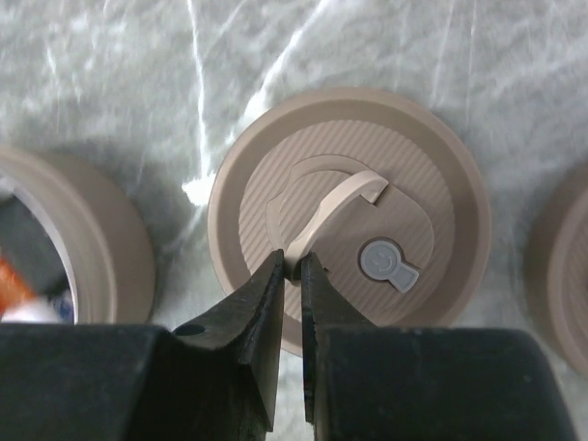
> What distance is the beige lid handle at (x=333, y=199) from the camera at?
About 146 mm.
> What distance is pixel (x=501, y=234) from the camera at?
About 163 mm.
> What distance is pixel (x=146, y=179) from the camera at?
About 187 mm.
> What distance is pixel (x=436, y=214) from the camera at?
About 149 mm.
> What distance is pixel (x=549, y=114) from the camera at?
About 153 mm.
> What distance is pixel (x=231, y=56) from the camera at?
About 172 mm.
